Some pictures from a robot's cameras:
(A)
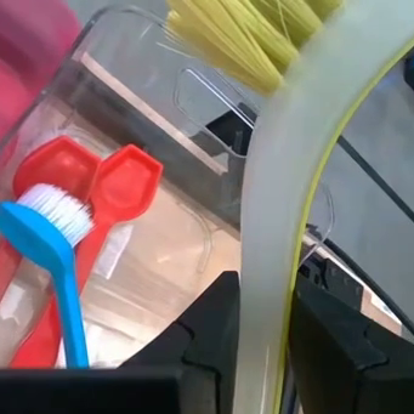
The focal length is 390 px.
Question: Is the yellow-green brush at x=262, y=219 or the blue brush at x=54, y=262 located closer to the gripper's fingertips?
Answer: yellow-green brush

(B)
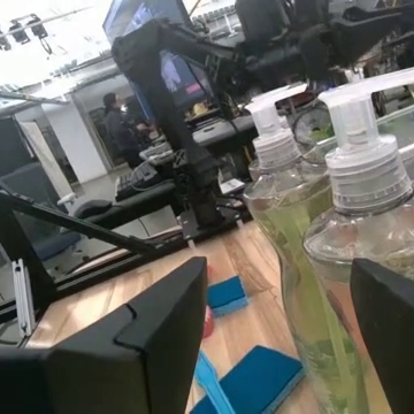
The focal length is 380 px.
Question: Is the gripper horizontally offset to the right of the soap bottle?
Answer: No.

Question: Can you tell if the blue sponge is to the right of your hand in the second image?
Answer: No.

